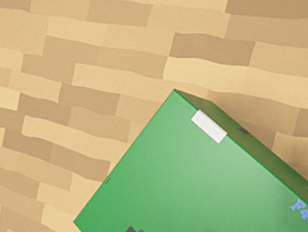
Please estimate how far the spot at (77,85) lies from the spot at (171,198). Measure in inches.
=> 5.3 inches
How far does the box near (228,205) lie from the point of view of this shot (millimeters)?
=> 156 millimeters
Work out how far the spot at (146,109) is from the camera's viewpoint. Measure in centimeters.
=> 24.5 centimeters
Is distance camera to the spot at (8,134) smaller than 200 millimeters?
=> no
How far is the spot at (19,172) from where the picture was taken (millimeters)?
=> 287 millimeters
